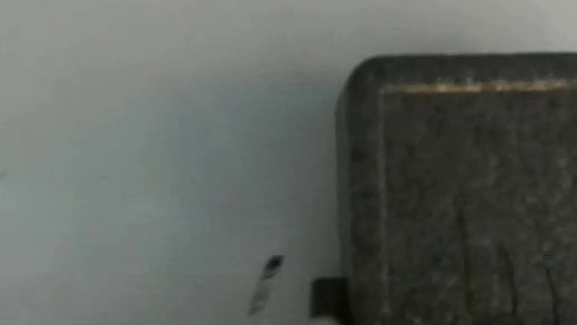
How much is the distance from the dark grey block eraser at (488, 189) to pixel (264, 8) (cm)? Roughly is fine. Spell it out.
Seven centimetres.
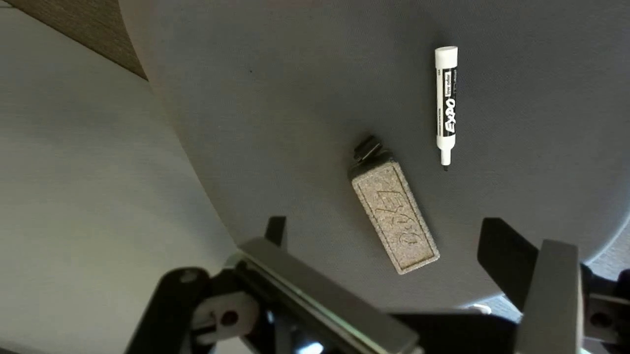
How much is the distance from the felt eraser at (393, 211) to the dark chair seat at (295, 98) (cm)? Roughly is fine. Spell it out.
Fifteen centimetres.
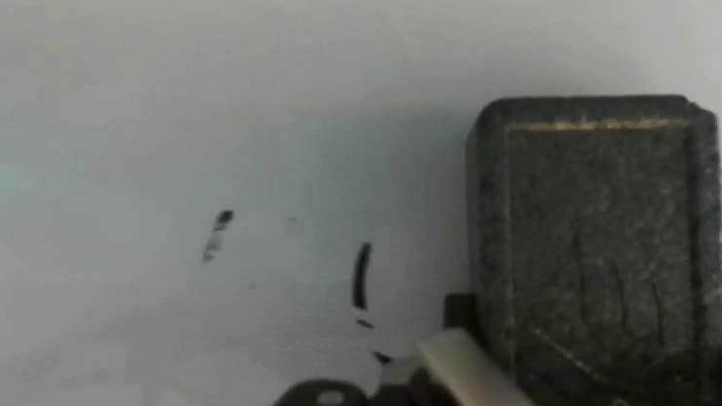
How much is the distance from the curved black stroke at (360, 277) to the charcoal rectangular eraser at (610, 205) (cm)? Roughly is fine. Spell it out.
Six centimetres.
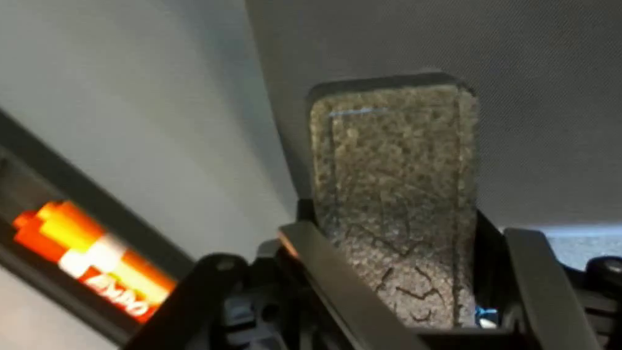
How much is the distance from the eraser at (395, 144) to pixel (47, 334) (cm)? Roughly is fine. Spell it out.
Twenty-eight centimetres.
